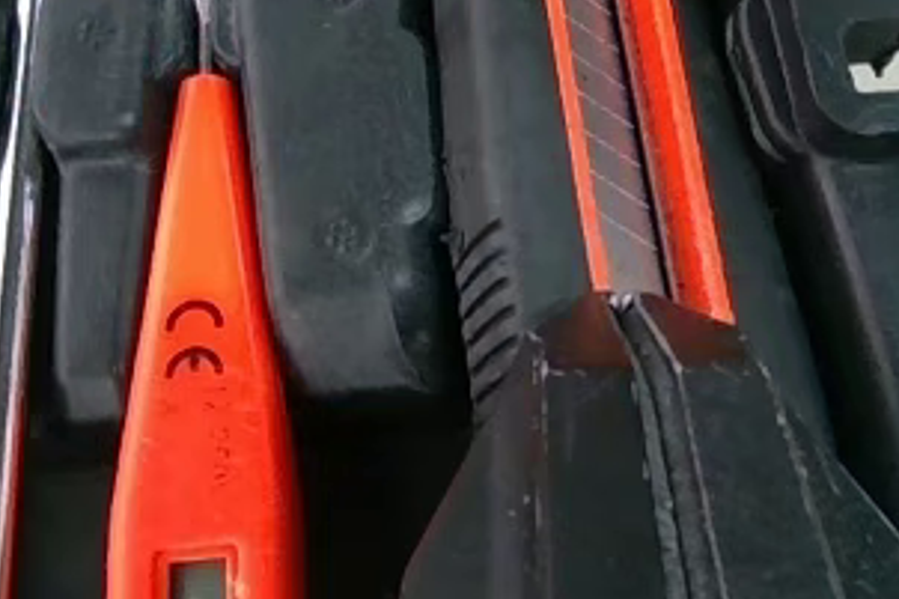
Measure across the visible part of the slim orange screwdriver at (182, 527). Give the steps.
True size: about 1.7 cm
Opposite edges: (109, 526), (302, 529)
Apparent size = sqrt((302 - 109)^2 + (529 - 526)^2) = 193 px
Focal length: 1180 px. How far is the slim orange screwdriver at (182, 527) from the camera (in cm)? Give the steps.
Distance = focal length * true size / apparent size = 1180 * 1.7 / 193 = 10.4 cm
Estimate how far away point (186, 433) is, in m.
0.108
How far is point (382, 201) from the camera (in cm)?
11.4
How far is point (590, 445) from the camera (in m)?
0.073
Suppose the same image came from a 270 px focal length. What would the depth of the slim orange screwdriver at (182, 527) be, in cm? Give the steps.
Distance = focal length * true size / apparent size = 270 * 1.7 / 193 = 2.4 cm
